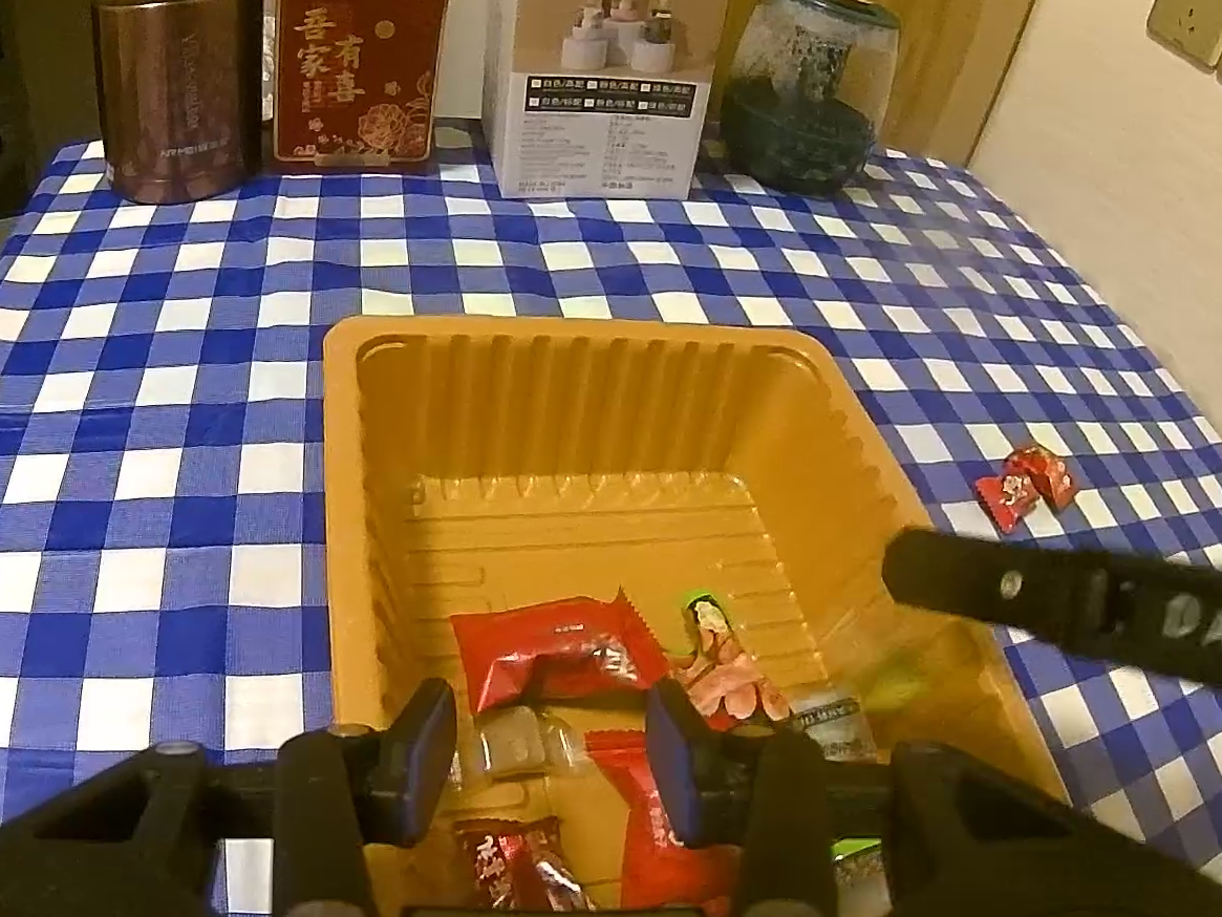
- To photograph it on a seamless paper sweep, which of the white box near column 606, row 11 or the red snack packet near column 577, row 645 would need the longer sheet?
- The white box.
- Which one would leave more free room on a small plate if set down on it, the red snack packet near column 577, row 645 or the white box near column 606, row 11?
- The red snack packet.
